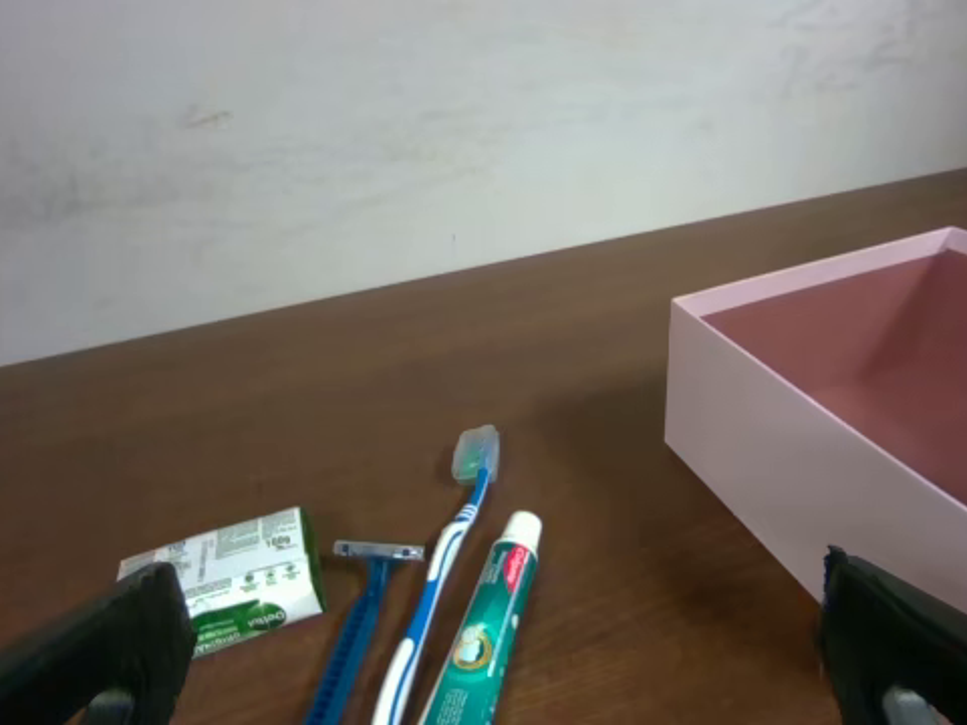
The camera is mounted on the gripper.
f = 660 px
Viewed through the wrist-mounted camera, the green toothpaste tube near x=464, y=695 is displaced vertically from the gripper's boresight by 6 in down.
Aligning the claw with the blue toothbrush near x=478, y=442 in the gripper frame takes 1 in left and 5 in down.
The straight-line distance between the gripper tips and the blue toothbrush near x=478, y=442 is 11 in.
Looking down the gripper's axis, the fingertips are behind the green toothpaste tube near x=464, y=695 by 4 in.
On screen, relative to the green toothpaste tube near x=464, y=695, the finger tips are higher.
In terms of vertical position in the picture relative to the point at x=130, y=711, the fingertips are further up.
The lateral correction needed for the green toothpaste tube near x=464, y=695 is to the left.
